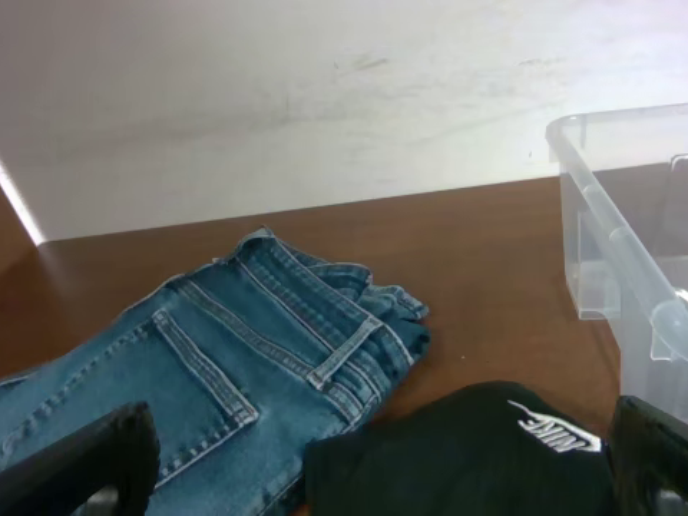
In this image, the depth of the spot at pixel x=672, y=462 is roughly 2.8 in.
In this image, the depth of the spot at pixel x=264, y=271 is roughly 16.5 in.
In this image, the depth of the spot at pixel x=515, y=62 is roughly 21.0 in.
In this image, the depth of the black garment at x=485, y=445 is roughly 8.9 in.
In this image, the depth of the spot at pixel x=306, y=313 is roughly 14.3 in.
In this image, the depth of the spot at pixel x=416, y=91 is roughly 22.2 in.
